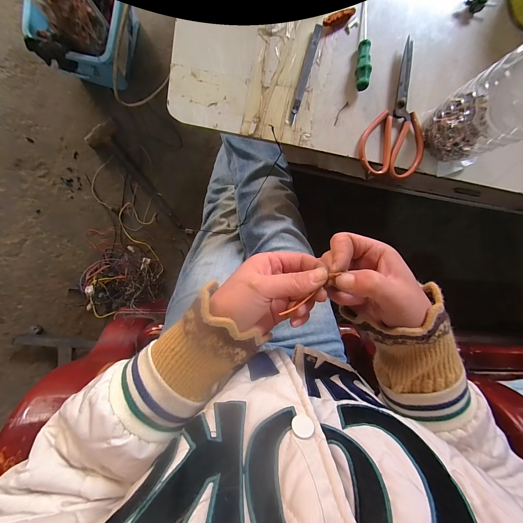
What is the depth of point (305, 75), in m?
0.36
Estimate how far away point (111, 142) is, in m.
0.72
